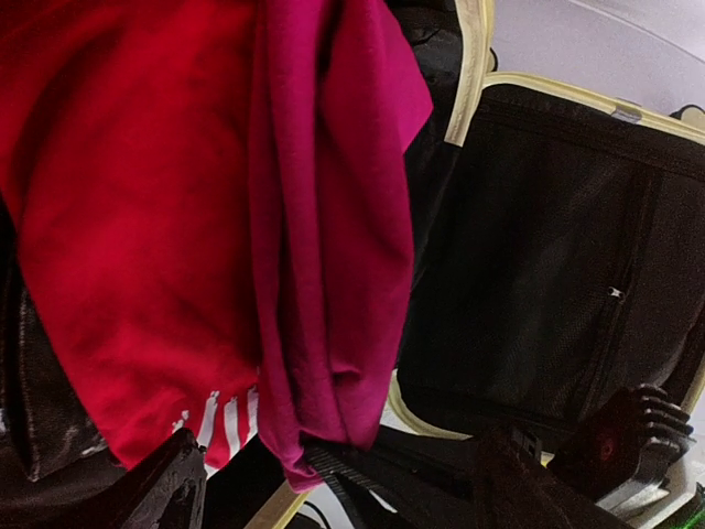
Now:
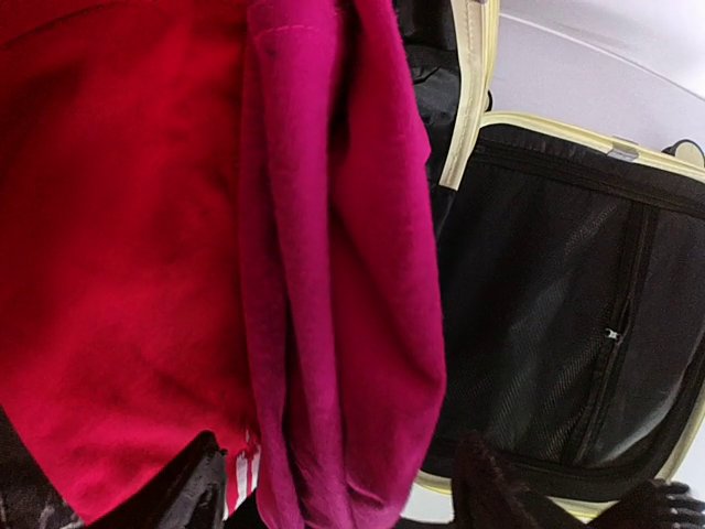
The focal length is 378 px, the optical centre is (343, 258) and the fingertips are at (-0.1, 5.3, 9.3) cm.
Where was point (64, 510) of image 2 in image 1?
[87, 432]
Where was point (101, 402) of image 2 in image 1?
[126, 319]
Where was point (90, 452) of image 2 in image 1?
[114, 367]
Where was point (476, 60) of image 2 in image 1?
[476, 20]
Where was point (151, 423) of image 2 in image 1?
[169, 345]
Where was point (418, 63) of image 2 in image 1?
[419, 24]
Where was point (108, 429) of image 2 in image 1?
[131, 345]
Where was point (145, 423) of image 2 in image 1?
[165, 344]
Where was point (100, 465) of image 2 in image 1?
[123, 380]
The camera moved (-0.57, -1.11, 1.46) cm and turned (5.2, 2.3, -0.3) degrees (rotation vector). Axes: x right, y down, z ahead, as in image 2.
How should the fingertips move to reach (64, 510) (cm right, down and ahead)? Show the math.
In image 1: (87, 432)
Lens distortion: too large to triangulate
Depth ≈ 8.0 cm
Right of the camera ≈ -9.2 cm
Down from the camera ≈ 8.3 cm
From the fingertips = (right, down, depth) - fingertips = (-9.2, 8.3, 8.0) - (-0.1, 5.3, 9.3) = (-9.1, 3.0, -1.3) cm
Between the fingers? no
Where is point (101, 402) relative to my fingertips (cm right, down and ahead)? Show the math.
In image 1: (126, 319)
Lens distortion: too large to triangulate
Depth ≈ 7.7 cm
Right of the camera ≈ -6.1 cm
Down from the camera ≈ 3.6 cm
From the fingertips = (right, down, depth) - fingertips = (-6.1, 3.6, 7.7) - (-0.1, 5.3, 9.3) = (-6.0, -1.7, -1.6) cm
Between the fingers? no
